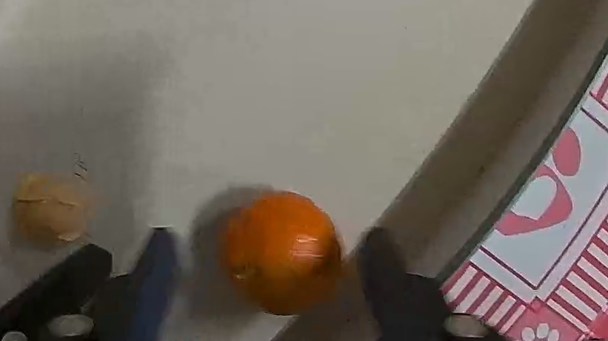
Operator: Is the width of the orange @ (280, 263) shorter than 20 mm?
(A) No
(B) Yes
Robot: (A) No
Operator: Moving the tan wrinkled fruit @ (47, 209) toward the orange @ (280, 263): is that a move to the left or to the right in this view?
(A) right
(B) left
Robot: (A) right
